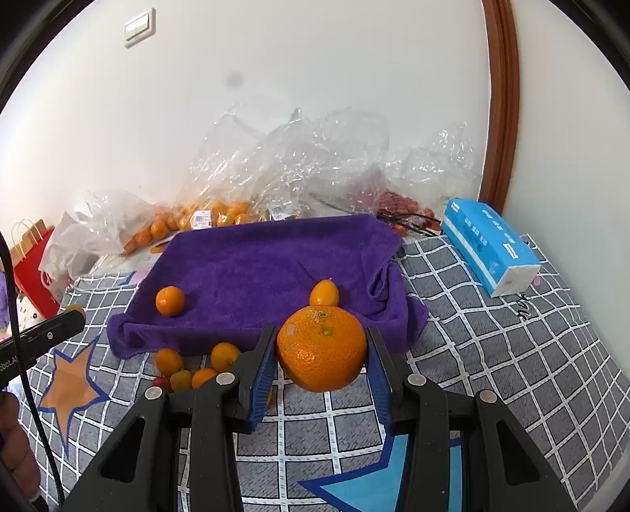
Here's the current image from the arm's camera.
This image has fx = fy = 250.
farthest of the point at [349, 366] and the point at [430, 397]: The point at [349, 366]
camera range to the point at [302, 239]: 0.380 meters
pixel of the big orange: [321, 348]
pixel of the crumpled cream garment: Crumpled cream garment not visible
